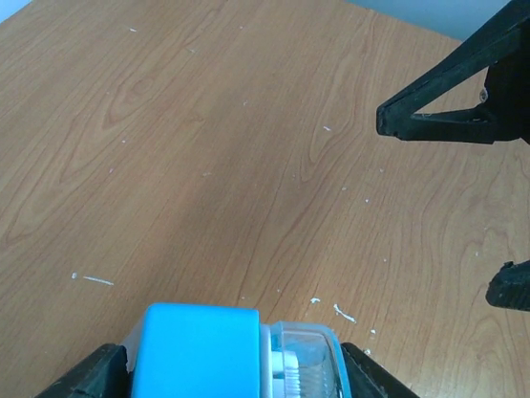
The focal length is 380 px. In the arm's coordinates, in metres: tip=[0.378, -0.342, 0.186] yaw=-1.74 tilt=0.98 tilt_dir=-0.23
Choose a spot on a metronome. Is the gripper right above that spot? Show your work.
Metronome: at (224, 383)
Going straight down, the gripper lands at: (226, 367)
Gap right in the image ≈ -0.003 m
Gap up in the image ≈ -0.007 m
Image right, in the arm's axes = (cos(yaw), sin(yaw)) = (cos(-1.74), sin(-1.74)) = (-0.168, -0.986)
Image up, in the arm's axes = (-sin(yaw), cos(yaw)) = (0.986, -0.168)
Move = gap right × image right + gap up × image up = -0.003 × (-0.168, -0.986) + (-0.007) × (0.986, -0.168) = (-0.006, 0.004) m
Goal = tip + move = (0.378, -0.342) + (-0.006, 0.004) = (0.372, -0.338) m
Length of the move = √((-0.006)² + 0.004²) = 0.007 m
Lined up (within 0.02 m)? 0.007 < 0.02, so yes
